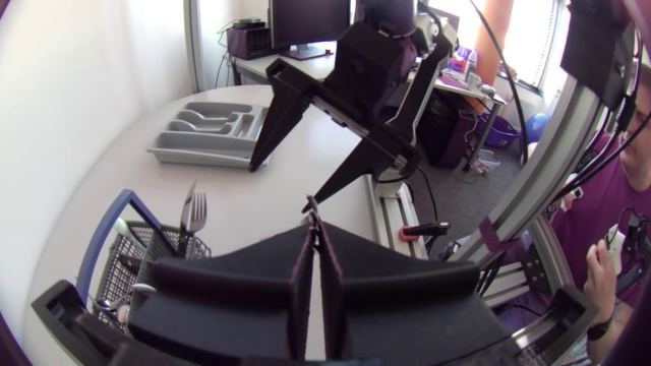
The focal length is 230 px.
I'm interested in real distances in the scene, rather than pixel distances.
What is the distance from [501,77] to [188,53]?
10.111 feet

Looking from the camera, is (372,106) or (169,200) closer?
(372,106)

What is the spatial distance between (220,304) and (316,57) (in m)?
1.543

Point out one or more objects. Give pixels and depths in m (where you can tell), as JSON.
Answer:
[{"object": "grey organizer", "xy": [209, 133], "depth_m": 0.583}, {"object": "fork", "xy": [310, 207]}]

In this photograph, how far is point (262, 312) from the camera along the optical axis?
38 mm

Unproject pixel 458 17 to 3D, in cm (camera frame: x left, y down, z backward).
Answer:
(-115.2, -120.1, -131.7)

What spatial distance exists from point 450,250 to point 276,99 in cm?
37.6

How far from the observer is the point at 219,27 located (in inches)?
55.04

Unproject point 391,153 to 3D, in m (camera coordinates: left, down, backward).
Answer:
(-0.061, -0.010, -0.179)

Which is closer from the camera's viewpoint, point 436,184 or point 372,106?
point 372,106

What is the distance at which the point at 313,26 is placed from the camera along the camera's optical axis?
1253 millimetres

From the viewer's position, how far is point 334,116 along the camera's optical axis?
20.5 centimetres

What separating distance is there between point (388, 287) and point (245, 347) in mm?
28

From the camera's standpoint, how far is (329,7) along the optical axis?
1.237 m

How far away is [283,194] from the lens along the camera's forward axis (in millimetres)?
514

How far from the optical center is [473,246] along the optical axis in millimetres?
176

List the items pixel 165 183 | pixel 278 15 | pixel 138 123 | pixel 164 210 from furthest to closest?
pixel 278 15 > pixel 138 123 > pixel 165 183 > pixel 164 210

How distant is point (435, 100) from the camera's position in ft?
5.672
